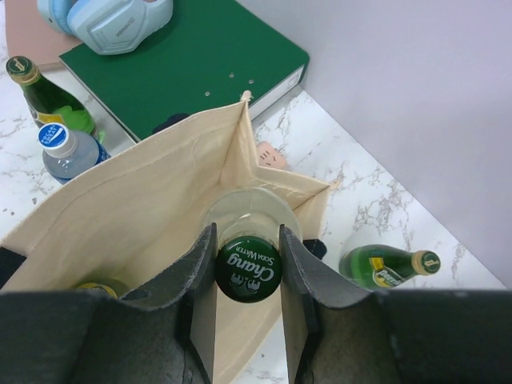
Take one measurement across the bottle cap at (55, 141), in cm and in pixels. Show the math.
Real span ≈ 3.0 cm
Edge pixels: (47, 152), (67, 128)
Span in the image = √((67 - 47)² + (152 - 128)²) = 31 px
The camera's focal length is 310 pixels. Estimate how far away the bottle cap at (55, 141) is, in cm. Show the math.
Distance = focal length × real span / span in the image = 310 × 3.0 / 31 = 30.0 cm
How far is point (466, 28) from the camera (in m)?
0.346
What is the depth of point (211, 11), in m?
0.565
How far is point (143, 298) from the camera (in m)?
0.070
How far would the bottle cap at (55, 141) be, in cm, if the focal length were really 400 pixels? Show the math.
Distance = focal length × real span / span in the image = 400 × 3.0 / 31 = 38.7 cm
